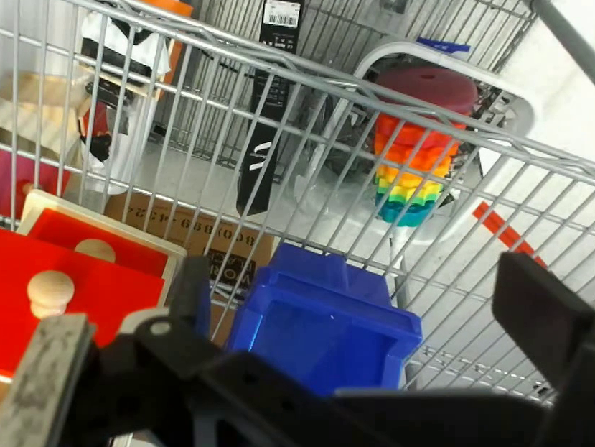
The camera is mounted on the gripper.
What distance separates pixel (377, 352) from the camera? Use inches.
Approximately 18 inches.
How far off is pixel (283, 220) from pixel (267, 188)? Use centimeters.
Approximately 8 centimeters.
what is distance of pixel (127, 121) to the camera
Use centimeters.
Approximately 89 centimeters.
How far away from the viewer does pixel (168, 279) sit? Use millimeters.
Approximately 459 millimeters.
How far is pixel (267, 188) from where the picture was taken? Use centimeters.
Approximately 101 centimeters.
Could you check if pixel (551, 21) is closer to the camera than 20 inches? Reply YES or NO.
NO.
